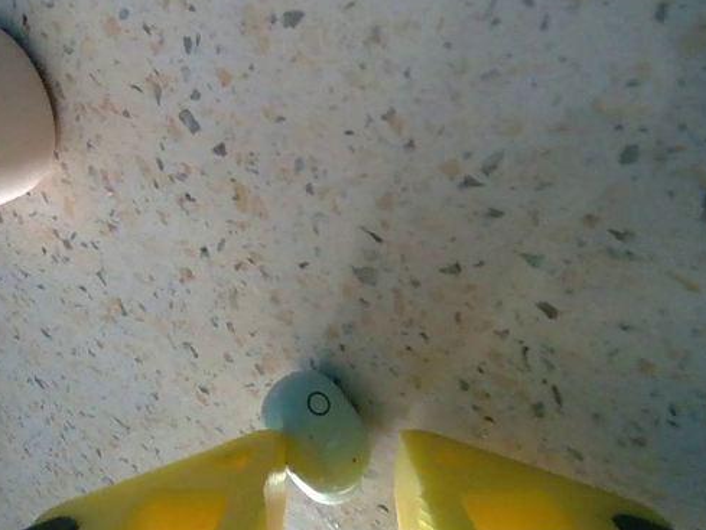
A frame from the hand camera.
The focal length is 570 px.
pixel (217, 478) range from camera = 7.3 centimetres
sensor-to-pixel (347, 68) distance = 7.6 centimetres
spatial distance pixel (345, 422) to pixel (217, 478) = 2.9 centimetres
depth of pixel (622, 182) = 6.5 centimetres
pixel (533, 2) distance to camera = 6.1 centimetres
pixel (263, 104) camera range = 8.6 centimetres
